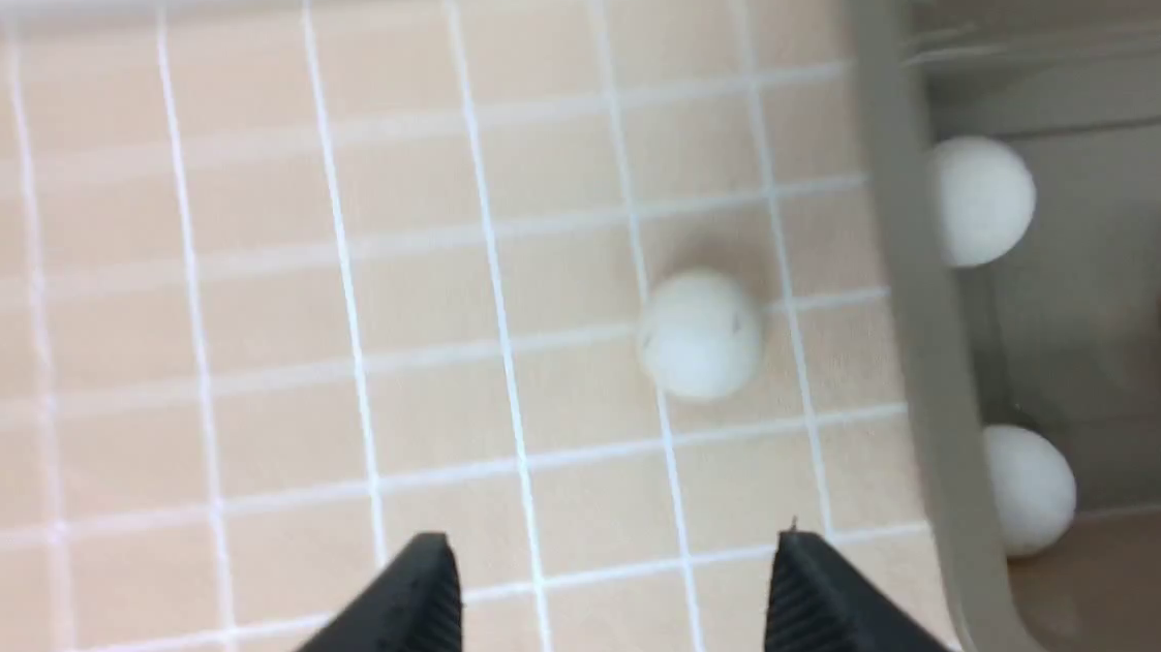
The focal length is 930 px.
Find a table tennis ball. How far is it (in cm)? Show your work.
Pixel: (981, 175)
Edges: (977, 136), (995, 258)
Size in pixels = √((995 − 977)² + (258 − 136)²) = 123 px
Real size ≈ 4.1 cm
Depth = focal length × real size / size in pixels = 930 × 4.1 / 123 = 31.0 cm
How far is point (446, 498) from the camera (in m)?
0.299
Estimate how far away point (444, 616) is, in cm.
10.2
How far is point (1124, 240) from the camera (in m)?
0.319
